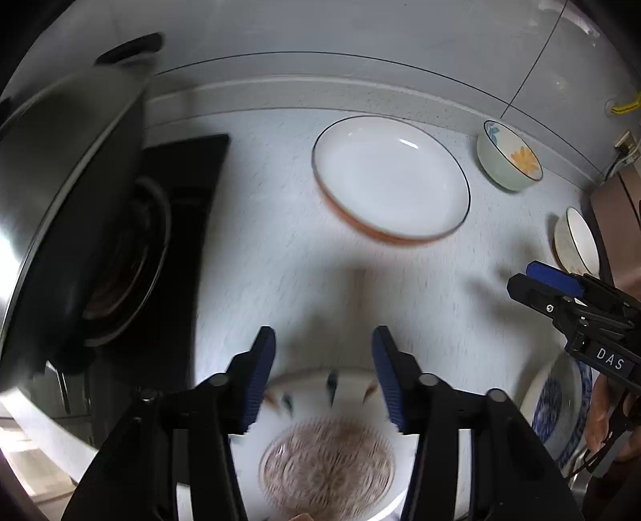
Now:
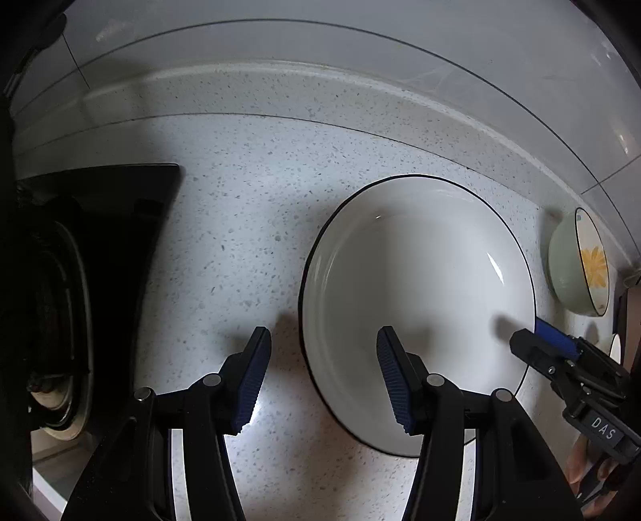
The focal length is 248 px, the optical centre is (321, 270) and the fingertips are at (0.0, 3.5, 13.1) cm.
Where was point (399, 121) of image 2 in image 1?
[351, 98]
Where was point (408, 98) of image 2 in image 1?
[352, 83]
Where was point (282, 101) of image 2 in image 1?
[282, 98]
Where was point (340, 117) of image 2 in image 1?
[317, 102]
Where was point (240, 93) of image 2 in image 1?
[257, 96]
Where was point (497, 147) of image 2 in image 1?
[416, 98]
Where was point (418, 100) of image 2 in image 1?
[359, 83]
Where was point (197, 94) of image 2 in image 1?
[230, 98]
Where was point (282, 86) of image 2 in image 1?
[281, 89]
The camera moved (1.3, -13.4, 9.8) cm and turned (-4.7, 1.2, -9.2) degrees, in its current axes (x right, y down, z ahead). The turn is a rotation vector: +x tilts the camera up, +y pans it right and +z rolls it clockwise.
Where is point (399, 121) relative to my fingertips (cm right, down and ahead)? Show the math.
Same point in image 1: (351, 98)
Lens distortion: too large to triangulate
Depth by eye ≈ 16.9 cm
Right of the camera ≈ 6.4 cm
Down from the camera ≈ -12.2 cm
Offset = (right, down, depth) - fingertips = (6.4, -12.2, 16.9) - (0.0, 3.5, 13.1) = (6.4, -15.7, 3.8) cm
Would the fingertips close on that exact spot? no
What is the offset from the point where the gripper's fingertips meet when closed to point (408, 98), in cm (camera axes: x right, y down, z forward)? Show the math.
Same point in image 1: (352, 83)
Lens distortion: too large to triangulate
Depth by eye ≈ 14.7 cm
Right of the camera ≈ 6.7 cm
Down from the camera ≈ -13.2 cm
Offset = (right, down, depth) - fingertips = (6.7, -13.2, 14.7) - (0.0, 3.5, 13.1) = (6.7, -16.7, 1.6) cm
Would the fingertips close on that exact spot? no
